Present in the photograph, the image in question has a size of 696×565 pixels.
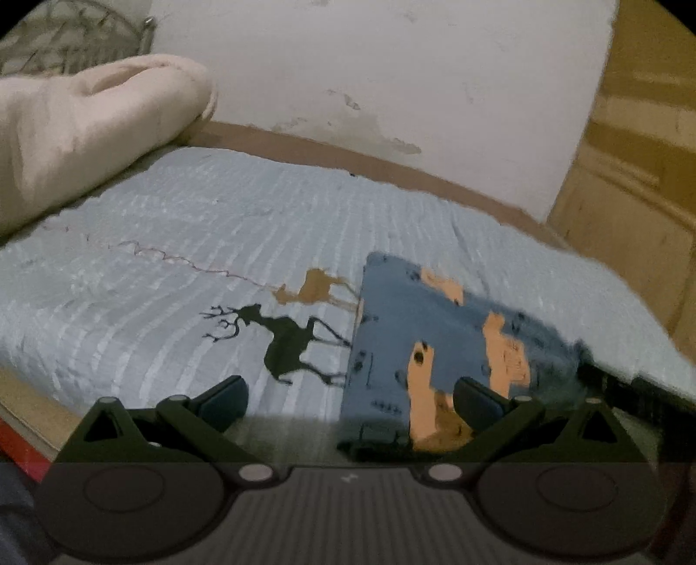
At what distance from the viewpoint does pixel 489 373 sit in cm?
21.0

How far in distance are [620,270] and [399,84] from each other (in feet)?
4.045

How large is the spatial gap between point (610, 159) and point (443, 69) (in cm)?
87.1

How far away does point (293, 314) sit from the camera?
241mm

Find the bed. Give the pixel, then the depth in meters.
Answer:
(183, 244), 0.299 meters

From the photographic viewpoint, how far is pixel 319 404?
176 millimetres

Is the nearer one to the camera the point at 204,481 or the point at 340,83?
the point at 204,481

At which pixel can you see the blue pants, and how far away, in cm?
(440, 343), 21.6 cm

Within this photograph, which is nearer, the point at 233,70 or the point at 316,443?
the point at 316,443

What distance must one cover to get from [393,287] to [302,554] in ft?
0.752

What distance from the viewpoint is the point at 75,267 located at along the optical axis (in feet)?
0.708

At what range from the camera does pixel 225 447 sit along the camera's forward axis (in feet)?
0.230

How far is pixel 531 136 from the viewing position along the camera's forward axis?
49.77 inches

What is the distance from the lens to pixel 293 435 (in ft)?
0.507

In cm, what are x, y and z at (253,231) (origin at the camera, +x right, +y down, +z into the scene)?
(-11.4, -8.4, 35.3)

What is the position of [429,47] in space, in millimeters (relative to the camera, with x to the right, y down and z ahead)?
(355, -1179, 1101)

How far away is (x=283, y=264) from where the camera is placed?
12.00 inches

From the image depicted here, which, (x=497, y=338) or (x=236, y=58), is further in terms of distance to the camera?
(x=236, y=58)

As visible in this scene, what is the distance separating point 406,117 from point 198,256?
4.526 feet
